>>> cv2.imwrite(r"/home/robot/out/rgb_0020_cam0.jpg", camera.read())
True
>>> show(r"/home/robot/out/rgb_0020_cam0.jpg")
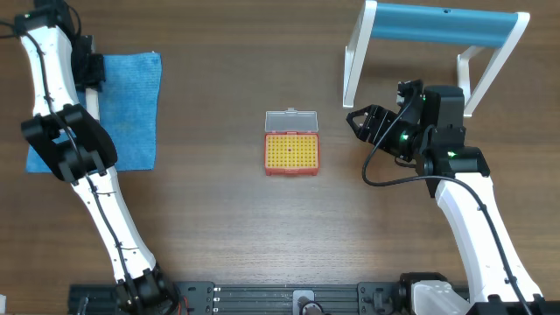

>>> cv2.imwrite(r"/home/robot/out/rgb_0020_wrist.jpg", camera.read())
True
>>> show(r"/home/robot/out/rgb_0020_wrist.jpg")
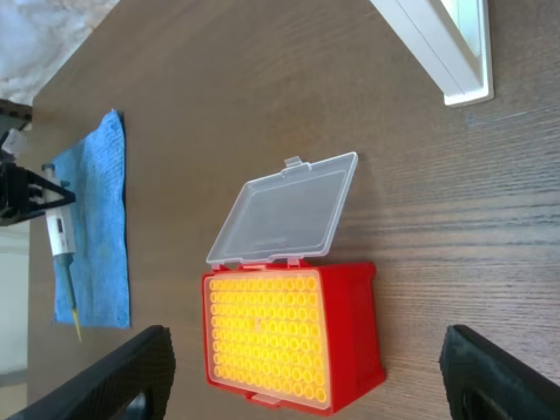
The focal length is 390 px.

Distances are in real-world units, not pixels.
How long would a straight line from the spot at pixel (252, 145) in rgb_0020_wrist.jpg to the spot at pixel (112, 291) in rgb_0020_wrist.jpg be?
Straight line: 0.343 metres.
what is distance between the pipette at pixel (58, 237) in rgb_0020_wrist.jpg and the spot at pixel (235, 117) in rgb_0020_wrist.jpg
It comes to 0.422 metres.
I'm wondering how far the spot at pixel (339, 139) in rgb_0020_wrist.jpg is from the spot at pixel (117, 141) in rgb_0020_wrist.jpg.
Around 0.397 metres, point to point.
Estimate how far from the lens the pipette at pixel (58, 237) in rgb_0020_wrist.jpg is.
Looks like 0.638 metres.
